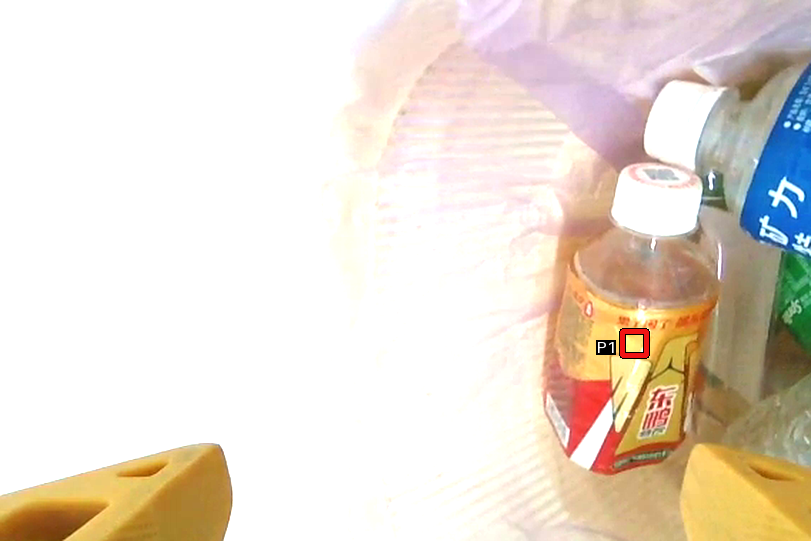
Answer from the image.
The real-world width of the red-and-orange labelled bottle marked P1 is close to 56 millimeters.
